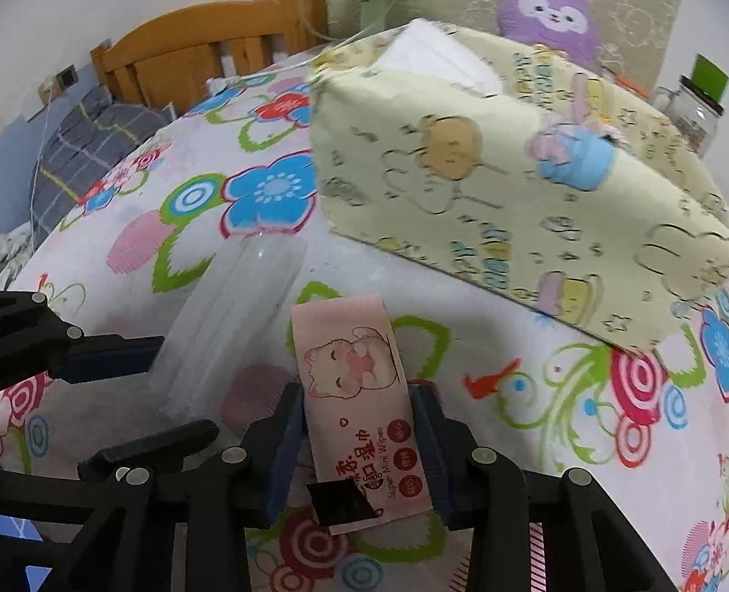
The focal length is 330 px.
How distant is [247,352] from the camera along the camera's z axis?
0.145m

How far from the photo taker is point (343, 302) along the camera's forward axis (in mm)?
138

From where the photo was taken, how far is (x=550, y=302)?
0.140 meters

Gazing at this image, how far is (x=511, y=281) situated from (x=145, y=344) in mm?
168

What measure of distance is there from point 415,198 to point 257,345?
0.096m

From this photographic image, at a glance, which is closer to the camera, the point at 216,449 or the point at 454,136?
the point at 454,136

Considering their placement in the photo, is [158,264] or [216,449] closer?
[216,449]

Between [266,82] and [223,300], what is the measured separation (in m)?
0.331

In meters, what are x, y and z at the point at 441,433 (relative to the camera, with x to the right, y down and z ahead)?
(0.022, 0.040, 0.087)

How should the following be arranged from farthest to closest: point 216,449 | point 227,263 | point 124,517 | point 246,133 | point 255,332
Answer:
point 246,133 > point 227,263 > point 255,332 > point 216,449 > point 124,517

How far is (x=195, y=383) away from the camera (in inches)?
5.36

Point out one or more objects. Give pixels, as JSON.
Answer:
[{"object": "clear pack", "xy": [232, 319]}]

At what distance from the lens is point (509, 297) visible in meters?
0.153

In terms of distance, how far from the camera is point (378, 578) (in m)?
0.091

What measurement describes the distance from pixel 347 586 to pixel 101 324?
194 millimetres

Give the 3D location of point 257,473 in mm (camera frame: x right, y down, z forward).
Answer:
(-27, 45, 71)

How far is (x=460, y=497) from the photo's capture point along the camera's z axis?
0.064 m

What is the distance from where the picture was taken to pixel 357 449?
0.107 meters
